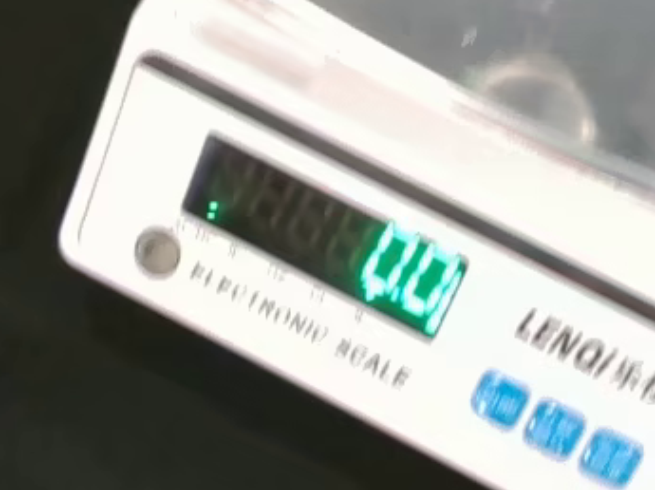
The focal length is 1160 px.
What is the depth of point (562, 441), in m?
0.30
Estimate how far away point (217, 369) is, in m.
0.34
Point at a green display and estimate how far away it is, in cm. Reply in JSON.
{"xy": [380, 263], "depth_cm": 30.2}
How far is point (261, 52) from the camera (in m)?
0.30
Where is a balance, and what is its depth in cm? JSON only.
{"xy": [507, 130], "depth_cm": 28.0}
